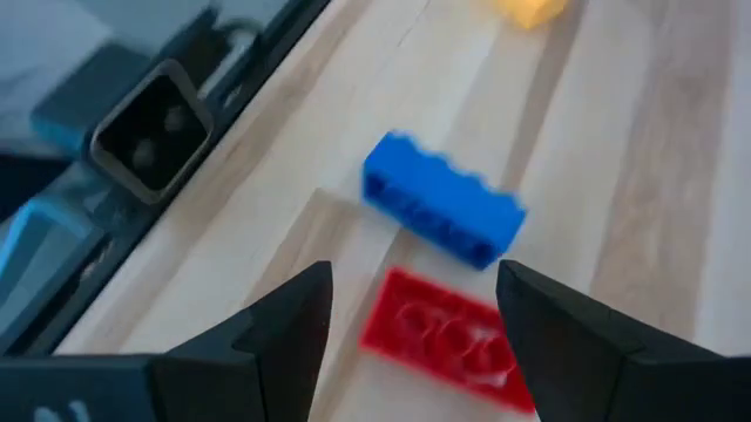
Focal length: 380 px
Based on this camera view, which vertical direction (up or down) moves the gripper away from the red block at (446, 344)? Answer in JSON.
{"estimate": "up"}
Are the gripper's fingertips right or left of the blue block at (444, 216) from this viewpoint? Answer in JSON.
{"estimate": "left"}
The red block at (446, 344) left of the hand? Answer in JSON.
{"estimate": false}
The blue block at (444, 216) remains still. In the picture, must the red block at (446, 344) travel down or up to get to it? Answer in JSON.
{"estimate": "up"}
